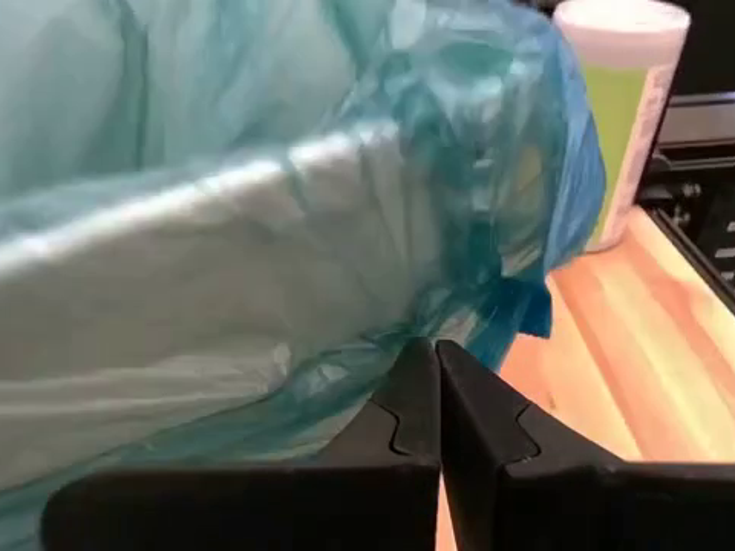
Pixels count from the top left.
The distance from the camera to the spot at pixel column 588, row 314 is 0.430m.
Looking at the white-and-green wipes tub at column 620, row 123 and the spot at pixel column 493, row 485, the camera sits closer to the spot at pixel column 493, row 485.
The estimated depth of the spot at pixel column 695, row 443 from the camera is 0.329m.
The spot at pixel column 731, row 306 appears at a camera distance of 0.423m.
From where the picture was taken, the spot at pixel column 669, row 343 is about 0.396m away.
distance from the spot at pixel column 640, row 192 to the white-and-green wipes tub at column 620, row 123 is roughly 0.185m
